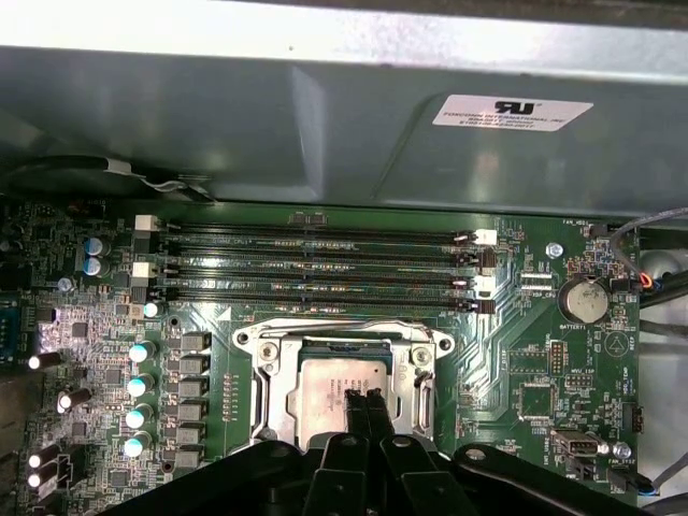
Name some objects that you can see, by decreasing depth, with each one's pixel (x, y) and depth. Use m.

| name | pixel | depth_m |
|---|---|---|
| black RAM slot | [307, 299] | 0.198 |
| green motherboard | [141, 304] | 0.197 |
| cylindrical capacitor | [65, 285] | 0.196 |
| metal CPU socket bracket | [286, 406] | 0.194 |
| cylindrical capacitor | [152, 310] | 0.191 |
| cylindrical capacitor | [94, 246] | 0.191 |
| cylindrical capacitor | [92, 267] | 0.191 |
| cylindrical capacitor | [141, 352] | 0.191 |
| cylindrical capacitor | [52, 452] | 0.190 |
| cylindrical capacitor | [141, 414] | 0.190 |
| cylindrical capacitor | [140, 385] | 0.190 |
| cylindrical capacitor | [135, 446] | 0.189 |
| cylindrical capacitor | [39, 361] | 0.185 |
| cylindrical capacitor | [43, 474] | 0.185 |
| cylindrical capacitor | [69, 400] | 0.185 |

